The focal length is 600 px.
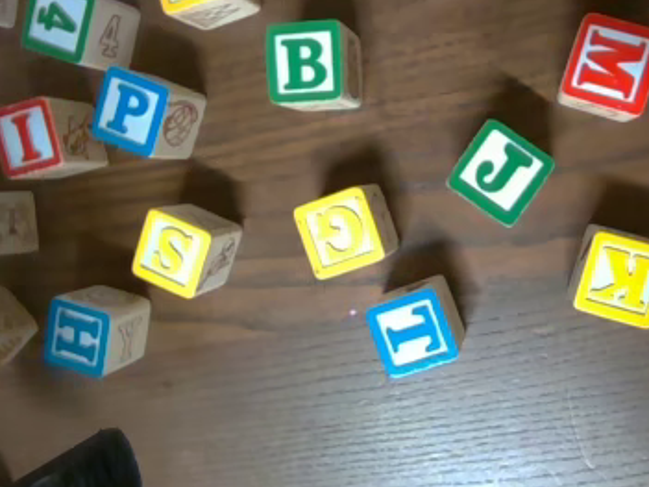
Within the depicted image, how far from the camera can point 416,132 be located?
0.830 ft

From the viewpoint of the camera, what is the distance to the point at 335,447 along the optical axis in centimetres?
28.3

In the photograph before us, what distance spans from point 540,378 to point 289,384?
11.6 cm

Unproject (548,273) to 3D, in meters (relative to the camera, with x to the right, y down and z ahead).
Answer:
(0.094, 0.013, 0.242)

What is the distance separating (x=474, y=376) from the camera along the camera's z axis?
10.14 inches

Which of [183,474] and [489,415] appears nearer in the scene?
[489,415]

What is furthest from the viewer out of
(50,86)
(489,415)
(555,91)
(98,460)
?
(50,86)

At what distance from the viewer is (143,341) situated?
30.7 cm

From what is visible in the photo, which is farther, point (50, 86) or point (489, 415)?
point (50, 86)

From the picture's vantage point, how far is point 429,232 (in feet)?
0.840

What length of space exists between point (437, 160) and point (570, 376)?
0.358 feet

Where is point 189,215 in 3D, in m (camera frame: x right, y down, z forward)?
(-0.056, -0.012, 0.269)

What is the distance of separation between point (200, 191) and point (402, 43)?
0.114m

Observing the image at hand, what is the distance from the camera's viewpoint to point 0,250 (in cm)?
30.1

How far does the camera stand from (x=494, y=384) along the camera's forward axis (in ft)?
0.836

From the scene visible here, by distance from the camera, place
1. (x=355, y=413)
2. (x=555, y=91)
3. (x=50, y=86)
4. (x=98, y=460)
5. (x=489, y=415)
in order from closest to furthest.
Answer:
(x=98, y=460), (x=555, y=91), (x=489, y=415), (x=355, y=413), (x=50, y=86)

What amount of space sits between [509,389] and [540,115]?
0.118 meters

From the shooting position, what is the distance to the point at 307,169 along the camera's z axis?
27.1cm

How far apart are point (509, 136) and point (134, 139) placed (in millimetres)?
153

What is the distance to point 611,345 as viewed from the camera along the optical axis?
0.237m

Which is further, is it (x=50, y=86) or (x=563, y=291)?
(x=50, y=86)

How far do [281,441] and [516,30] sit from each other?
0.699 feet

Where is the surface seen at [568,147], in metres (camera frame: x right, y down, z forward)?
(0.100, -0.039, 0.233)
